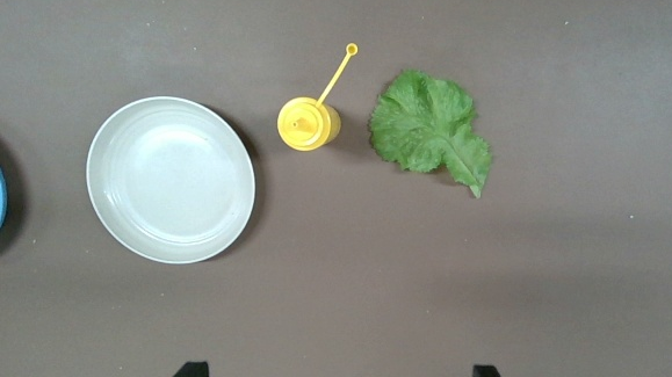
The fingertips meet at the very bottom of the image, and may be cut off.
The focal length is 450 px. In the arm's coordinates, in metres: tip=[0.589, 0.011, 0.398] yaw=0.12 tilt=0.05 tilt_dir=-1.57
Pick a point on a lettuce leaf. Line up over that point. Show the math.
Lettuce leaf: at (424, 114)
Where the gripper would land: (364, 207)
Error right in the image: about 0.072 m
Error up in the image: about 0.111 m
Image right, in the arm's axes = (cos(yaw), sin(yaw)) = (cos(0.12), sin(0.12)) = (0.993, 0.120)
Image up, in the arm's axes = (-sin(yaw), cos(yaw)) = (-0.120, 0.993)
Move = error right * image right + error up * image up = 0.072 * (0.993, 0.120) + 0.111 * (-0.120, 0.993) = (0.058, 0.119) m
New position = tip + move = (0.589, 0.011) + (0.058, 0.119) = (0.647, 0.130) m
Distance to move = sqrt(0.058^2 + 0.119^2) = 0.132 m
Lined up before the move (within 0.02 m)? 0.132 >= 0.02, so no
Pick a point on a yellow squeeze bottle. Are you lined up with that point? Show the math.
Yellow squeeze bottle: at (308, 122)
Where the gripper would land: (364, 207)
Error right in the image: about -0.043 m
Error up in the image: about 0.099 m
Image right, in the arm's axes = (cos(yaw), sin(yaw)) = (cos(0.12), sin(0.12)) = (0.993, 0.120)
Image up, in the arm's axes = (-sin(yaw), cos(yaw)) = (-0.120, 0.993)
Move = error right * image right + error up * image up = -0.043 * (0.993, 0.120) + 0.099 * (-0.120, 0.993) = (-0.055, 0.093) m
New position = tip + move = (0.589, 0.011) + (-0.055, 0.093) = (0.534, 0.104) m
Distance to move = sqrt((-0.055)^2 + 0.093^2) = 0.108 m
Lined up (within 0.02 m)? 0.108 >= 0.02, so no
